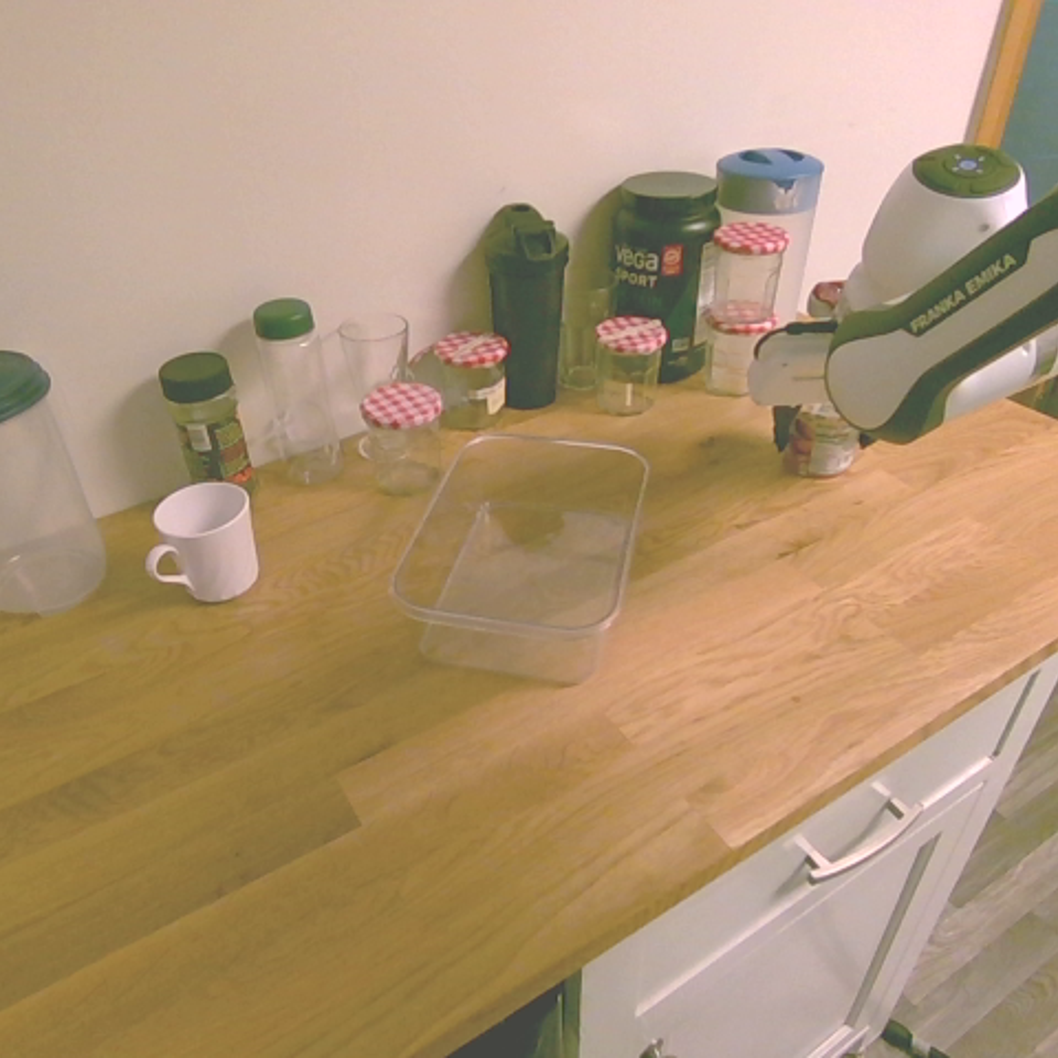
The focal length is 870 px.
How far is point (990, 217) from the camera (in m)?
0.586
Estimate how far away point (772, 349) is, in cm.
76.3
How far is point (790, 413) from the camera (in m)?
0.838
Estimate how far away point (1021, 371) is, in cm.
58.9
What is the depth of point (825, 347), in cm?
75.2
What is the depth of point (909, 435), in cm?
59.7
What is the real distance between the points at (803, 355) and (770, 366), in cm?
2.8
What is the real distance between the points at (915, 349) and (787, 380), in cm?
22.8
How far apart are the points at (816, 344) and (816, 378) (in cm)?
3.7
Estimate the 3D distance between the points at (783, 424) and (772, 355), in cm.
11.3
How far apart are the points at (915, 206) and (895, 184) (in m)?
0.030
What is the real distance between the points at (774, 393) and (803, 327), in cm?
7.3
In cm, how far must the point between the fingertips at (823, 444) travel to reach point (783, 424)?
8.0
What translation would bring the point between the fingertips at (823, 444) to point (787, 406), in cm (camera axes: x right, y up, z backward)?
-6.4, 2.8, 7.7
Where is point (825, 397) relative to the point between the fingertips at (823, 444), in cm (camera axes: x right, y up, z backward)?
-3.8, 3.3, 10.1
